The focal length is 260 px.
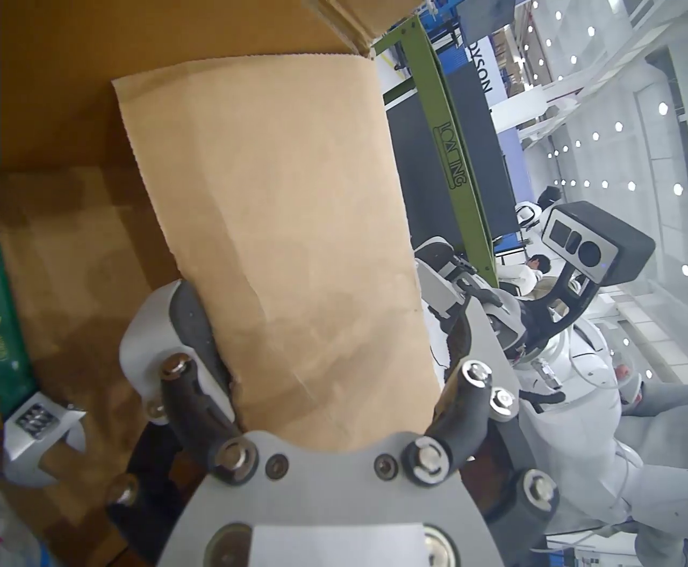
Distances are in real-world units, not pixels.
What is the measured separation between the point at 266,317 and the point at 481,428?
0.083 metres

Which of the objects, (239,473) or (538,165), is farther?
(538,165)

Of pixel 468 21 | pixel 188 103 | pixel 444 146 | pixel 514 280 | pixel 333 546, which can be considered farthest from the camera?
pixel 468 21

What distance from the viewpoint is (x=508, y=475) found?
0.220ft

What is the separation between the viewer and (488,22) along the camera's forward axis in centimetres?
316.6

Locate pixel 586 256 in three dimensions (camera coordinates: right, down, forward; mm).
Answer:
(179, -21, 172)

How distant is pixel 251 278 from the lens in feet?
0.343

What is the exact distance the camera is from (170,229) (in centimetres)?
9.8

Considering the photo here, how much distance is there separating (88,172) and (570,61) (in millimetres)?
6828

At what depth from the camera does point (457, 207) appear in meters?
0.671

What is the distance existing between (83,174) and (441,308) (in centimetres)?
24.7

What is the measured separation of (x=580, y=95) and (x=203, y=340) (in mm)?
6852

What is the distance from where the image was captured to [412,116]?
1.087m

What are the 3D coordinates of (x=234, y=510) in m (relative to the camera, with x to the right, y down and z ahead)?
(-0.021, 0.047, 0.051)

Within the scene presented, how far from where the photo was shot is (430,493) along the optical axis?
0.172 ft

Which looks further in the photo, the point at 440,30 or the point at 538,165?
the point at 538,165

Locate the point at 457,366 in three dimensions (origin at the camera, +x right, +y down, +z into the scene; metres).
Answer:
(0.041, 0.027, 0.084)

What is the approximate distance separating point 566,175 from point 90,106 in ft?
25.096

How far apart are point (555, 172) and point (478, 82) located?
243.99 inches

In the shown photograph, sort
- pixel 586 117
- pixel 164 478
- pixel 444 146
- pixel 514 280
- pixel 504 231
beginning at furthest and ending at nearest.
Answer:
1. pixel 586 117
2. pixel 514 280
3. pixel 504 231
4. pixel 444 146
5. pixel 164 478

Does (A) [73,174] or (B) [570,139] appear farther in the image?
(B) [570,139]

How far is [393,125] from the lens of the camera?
3.864ft

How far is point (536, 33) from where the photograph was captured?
4.106 metres
